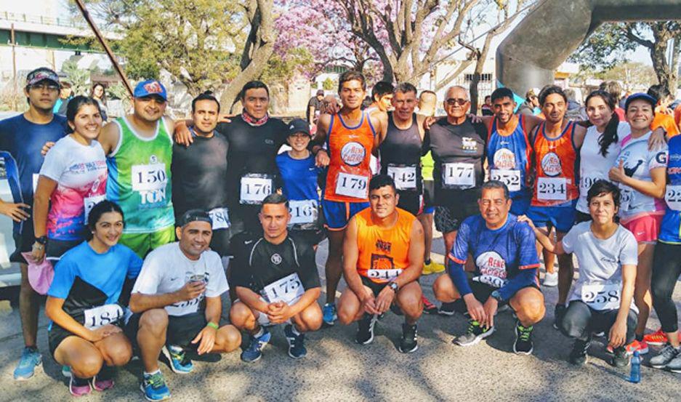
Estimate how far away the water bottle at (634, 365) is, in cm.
352.9
